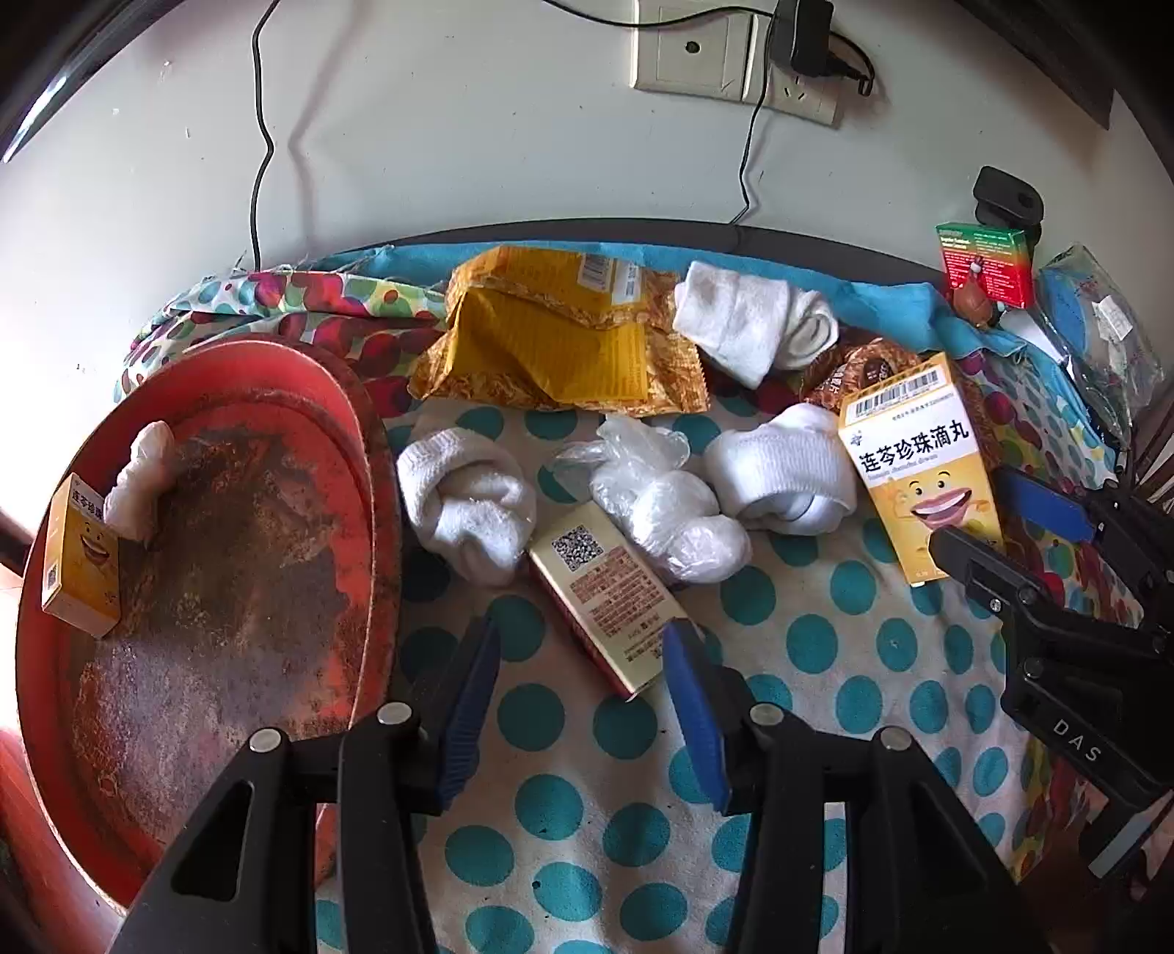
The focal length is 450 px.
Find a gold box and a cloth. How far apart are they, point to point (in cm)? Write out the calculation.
Gold box: pixel (610, 602), depth ≈ 13.6 cm
Cloth: pixel (470, 500), depth ≈ 14.4 cm
Difference in the image plane ≈ 5.5 cm
Depth difference = 14.4 − 13.6 = 0.8 cm
Straight-line distance = √(difference in the image plane² + depth difference²) = √(5.5² + 0.8²) = 5.6 cm
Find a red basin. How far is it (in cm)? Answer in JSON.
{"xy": [245, 587], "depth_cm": 16.4}
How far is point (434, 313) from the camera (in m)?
0.237
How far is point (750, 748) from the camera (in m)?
0.070
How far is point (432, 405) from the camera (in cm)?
21.2
